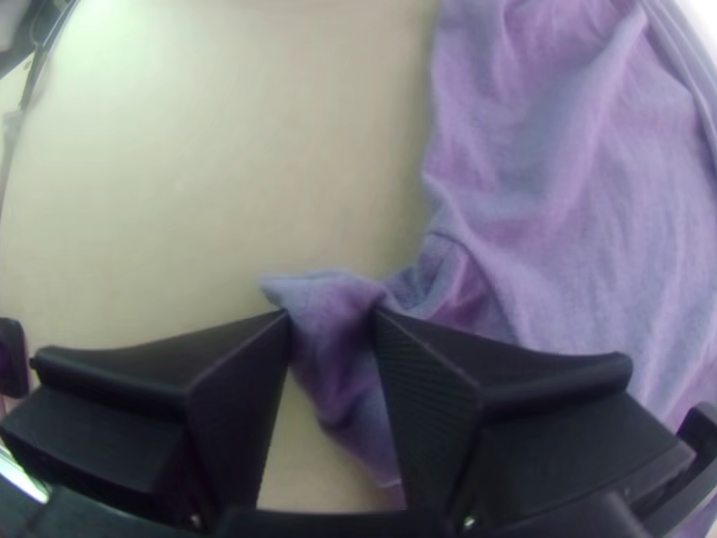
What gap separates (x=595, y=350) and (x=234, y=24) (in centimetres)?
23.1

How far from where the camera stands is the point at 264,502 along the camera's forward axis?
0.109m

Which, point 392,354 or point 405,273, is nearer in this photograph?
point 392,354

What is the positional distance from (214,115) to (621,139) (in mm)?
196

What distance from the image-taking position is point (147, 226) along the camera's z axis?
0.408ft

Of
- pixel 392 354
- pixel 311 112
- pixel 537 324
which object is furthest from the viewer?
pixel 311 112

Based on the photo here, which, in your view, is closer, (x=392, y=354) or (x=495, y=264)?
(x=392, y=354)

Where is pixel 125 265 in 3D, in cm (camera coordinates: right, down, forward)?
(-9.9, 0.1, 12.2)

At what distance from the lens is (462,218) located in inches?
4.44

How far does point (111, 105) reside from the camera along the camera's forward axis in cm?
13.4

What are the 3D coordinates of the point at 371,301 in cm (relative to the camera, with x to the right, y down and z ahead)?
(0.4, 1.0, 10.8)

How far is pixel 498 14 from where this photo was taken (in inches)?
4.65

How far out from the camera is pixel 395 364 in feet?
0.272

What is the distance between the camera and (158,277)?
0.121 m

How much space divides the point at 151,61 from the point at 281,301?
0.155 m

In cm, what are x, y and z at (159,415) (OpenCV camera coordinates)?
(-2.6, 2.1, 3.7)

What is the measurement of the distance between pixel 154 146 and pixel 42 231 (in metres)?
0.086

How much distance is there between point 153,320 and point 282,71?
123mm

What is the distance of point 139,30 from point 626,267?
0.298m

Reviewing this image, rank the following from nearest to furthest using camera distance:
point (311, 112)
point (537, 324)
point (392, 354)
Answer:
1. point (392, 354)
2. point (537, 324)
3. point (311, 112)

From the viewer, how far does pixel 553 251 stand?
11.4cm

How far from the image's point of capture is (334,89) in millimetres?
132
